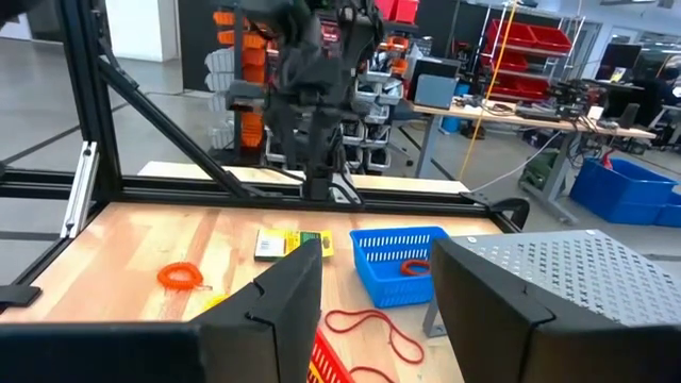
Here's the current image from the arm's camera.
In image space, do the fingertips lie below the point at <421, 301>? no
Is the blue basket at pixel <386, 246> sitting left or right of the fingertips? right
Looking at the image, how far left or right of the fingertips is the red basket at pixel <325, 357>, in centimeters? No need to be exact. left: 3 cm
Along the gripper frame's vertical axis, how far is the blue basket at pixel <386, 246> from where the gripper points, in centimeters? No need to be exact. down: 20 cm
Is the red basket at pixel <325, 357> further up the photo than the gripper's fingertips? no
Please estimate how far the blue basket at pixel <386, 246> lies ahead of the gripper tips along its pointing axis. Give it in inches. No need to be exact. 14 in
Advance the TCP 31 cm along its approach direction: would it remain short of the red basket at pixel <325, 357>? no
